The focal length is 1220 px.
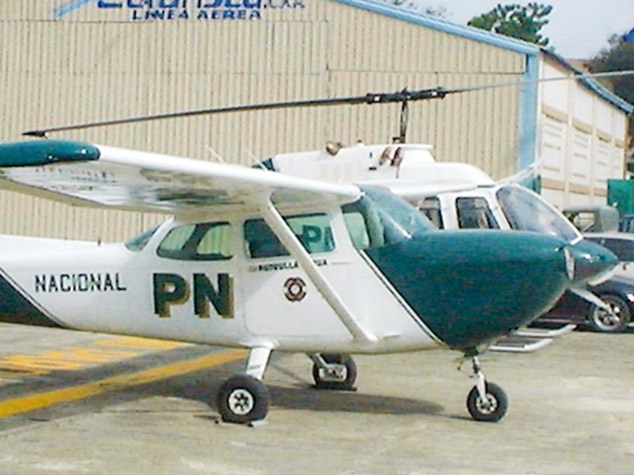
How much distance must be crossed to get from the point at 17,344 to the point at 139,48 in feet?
48.2

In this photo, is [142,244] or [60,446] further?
[142,244]

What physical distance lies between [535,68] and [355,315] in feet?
53.5

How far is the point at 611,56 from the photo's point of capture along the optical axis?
7236 centimetres

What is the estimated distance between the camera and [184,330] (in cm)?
1074

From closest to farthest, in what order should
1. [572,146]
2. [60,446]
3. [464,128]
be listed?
[60,446] → [464,128] → [572,146]

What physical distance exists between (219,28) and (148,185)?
19117 millimetres

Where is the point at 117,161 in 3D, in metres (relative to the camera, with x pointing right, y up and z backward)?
(-1.25, 0.48, -7.57)

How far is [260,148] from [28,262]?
54.0 feet

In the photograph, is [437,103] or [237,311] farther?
[437,103]

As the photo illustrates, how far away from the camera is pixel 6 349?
14.1m

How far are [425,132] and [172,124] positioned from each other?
19.7ft

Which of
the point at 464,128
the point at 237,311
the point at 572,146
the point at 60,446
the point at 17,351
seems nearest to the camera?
the point at 60,446

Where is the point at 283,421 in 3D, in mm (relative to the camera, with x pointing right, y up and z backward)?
(-278, -1541, -10194)

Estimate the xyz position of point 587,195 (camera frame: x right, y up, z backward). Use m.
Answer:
(7.32, 1.15, -33.32)

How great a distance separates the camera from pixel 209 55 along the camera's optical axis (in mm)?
27829

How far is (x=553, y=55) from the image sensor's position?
26585 mm

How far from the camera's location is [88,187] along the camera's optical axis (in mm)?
9276

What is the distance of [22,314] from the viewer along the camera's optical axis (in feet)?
37.0

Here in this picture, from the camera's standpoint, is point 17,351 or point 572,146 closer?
point 17,351

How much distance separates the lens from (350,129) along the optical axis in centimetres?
2663

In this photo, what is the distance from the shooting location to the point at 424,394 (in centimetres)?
1175

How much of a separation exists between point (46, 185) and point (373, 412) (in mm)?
3599
